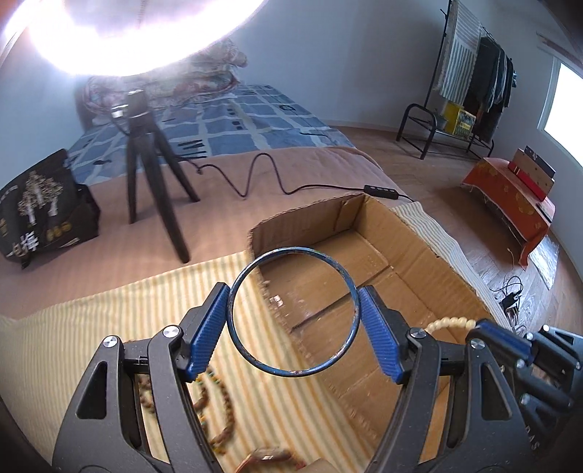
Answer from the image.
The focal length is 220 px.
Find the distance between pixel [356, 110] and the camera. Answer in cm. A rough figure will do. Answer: 162 cm
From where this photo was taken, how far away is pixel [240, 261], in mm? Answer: 250 mm
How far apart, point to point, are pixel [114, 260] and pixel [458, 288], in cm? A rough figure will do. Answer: 42 cm
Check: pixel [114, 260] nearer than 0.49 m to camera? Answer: Yes
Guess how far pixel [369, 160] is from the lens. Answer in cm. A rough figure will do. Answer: 51 cm
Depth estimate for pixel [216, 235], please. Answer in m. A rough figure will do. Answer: 0.28 m
